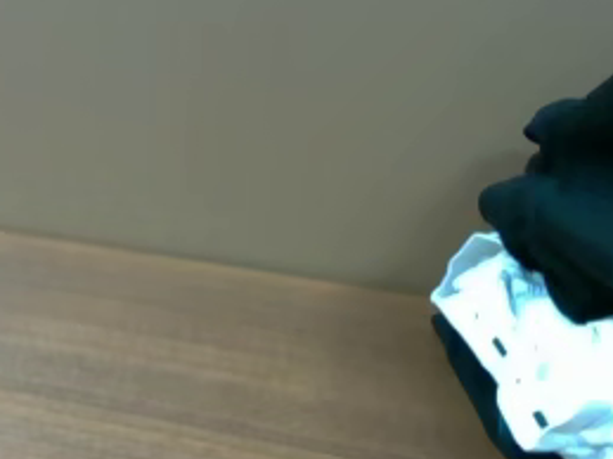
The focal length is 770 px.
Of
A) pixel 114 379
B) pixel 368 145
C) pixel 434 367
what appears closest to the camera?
pixel 114 379

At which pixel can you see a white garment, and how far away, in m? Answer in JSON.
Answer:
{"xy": [590, 365], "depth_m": 0.370}

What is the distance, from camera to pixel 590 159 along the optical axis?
45.3 cm

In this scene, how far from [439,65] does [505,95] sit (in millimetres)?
53

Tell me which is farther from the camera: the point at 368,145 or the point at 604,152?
the point at 368,145

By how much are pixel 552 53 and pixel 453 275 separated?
17.0cm

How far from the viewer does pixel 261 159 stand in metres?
0.614

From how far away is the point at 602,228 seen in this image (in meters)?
0.379

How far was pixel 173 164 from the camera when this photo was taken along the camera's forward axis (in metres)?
0.629

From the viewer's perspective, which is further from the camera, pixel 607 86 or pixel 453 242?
pixel 453 242

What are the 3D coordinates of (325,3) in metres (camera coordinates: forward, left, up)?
(0.560, -0.014, 0.159)

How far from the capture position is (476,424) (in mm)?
459

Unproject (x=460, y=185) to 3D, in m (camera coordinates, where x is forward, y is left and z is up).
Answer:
(0.593, -0.118, 0.032)

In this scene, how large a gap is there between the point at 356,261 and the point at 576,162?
0.220 m

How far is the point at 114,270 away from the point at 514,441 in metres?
0.363

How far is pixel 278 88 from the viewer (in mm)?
590

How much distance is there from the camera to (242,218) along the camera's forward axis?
2.087 ft

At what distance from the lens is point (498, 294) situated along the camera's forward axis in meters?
0.447
